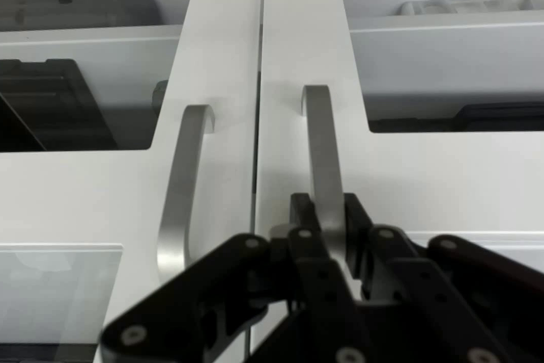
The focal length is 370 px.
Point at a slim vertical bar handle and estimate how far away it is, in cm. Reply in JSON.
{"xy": [326, 193], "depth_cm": 15.8}
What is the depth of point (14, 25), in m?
0.515
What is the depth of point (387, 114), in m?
0.468
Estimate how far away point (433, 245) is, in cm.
12.1
